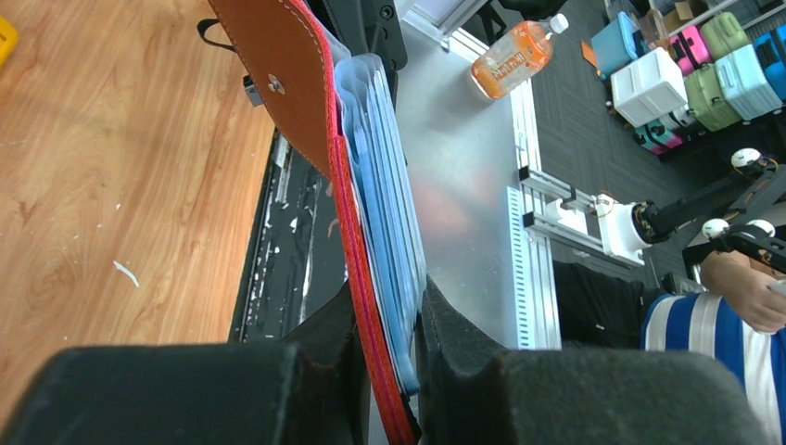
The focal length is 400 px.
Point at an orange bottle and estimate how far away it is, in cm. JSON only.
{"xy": [516, 56], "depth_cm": 77.9}
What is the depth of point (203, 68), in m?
0.513
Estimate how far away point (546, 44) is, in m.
0.768
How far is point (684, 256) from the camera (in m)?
3.634
